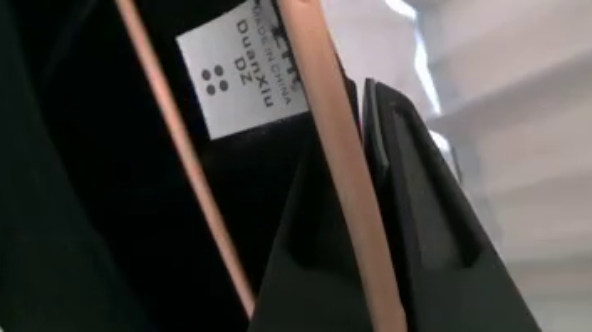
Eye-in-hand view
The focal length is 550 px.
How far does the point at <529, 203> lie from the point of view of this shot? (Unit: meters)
Approximately 1.385 m.
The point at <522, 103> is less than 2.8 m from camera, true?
yep
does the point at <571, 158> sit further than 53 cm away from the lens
yep
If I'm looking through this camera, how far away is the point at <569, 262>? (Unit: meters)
Depth: 1.273 m.
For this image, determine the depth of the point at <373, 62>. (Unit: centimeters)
Close to 152.2 cm.
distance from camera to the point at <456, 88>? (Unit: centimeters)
Somewhere near 154.0 cm.
